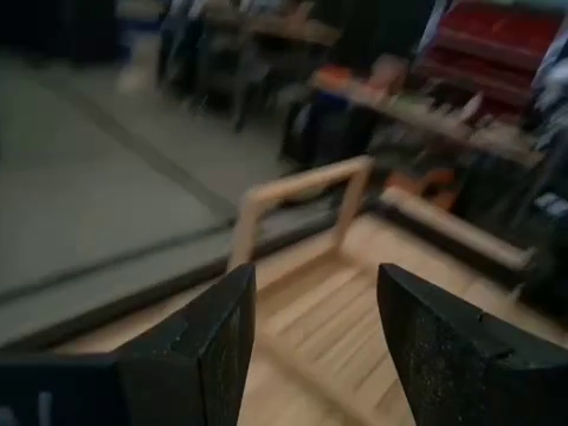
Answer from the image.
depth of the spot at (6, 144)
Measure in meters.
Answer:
Around 2.559 m.
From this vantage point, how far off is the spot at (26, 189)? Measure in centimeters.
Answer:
Roughly 216.9 cm.
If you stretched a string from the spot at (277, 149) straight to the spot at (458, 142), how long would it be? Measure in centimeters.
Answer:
Estimated: 161.7 cm.
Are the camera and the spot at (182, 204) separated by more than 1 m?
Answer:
Yes
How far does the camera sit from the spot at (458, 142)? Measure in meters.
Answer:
2.936 m or so.
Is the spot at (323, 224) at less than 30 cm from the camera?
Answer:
No
